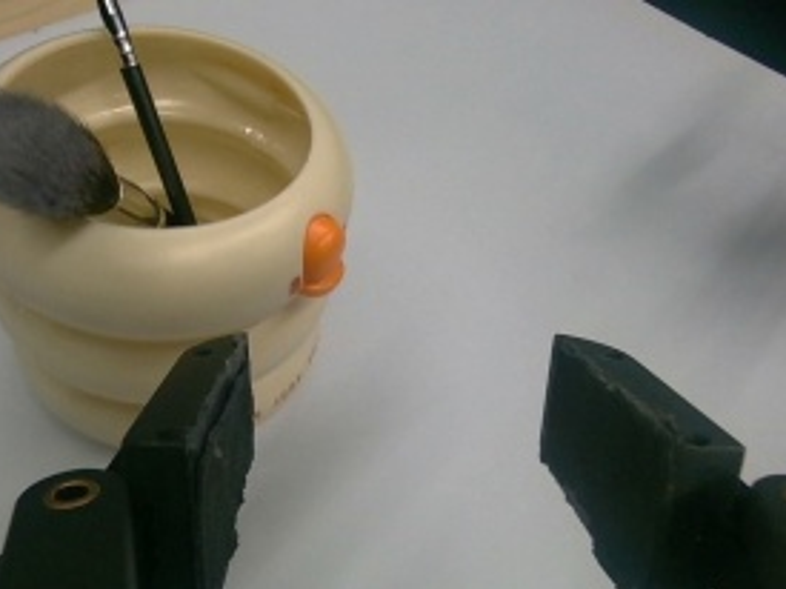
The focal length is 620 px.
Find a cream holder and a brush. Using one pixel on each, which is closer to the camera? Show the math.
Cream holder: pixel (112, 293), depth ≈ 13.5 cm
Brush: pixel (24, 150), depth ≈ 10.5 cm
Comparison: 10.5 < 13.5
Closer to the camera: brush
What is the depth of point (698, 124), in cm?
39.4
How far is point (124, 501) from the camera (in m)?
0.066
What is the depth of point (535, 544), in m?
0.217
